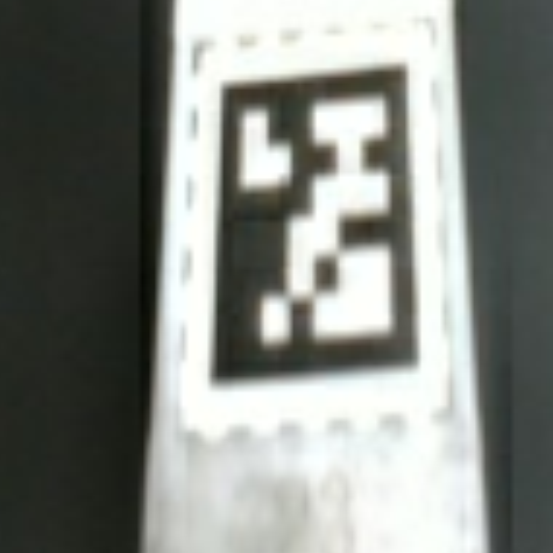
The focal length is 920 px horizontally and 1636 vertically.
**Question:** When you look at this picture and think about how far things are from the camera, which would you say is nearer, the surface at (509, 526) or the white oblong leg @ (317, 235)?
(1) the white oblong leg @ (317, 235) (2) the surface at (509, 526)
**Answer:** 1

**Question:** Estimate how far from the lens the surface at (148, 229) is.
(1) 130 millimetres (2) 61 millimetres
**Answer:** 1

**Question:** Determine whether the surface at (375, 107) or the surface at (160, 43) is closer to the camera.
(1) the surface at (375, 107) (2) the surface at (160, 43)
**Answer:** 1

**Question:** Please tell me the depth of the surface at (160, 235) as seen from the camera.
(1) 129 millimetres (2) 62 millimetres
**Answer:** 1

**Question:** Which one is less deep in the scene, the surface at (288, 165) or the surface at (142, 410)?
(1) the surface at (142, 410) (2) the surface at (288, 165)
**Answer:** 2

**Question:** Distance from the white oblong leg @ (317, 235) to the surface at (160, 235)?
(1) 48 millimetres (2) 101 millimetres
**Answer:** 1

